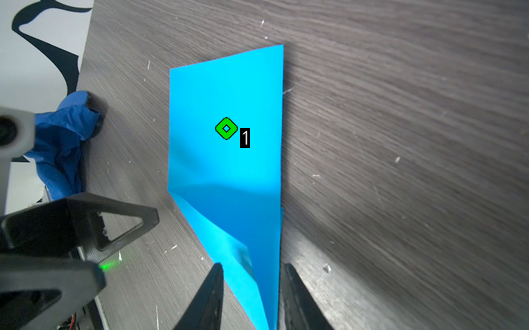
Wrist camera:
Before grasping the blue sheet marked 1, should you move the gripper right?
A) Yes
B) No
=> B)
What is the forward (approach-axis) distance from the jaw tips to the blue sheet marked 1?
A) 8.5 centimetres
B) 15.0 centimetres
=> A)
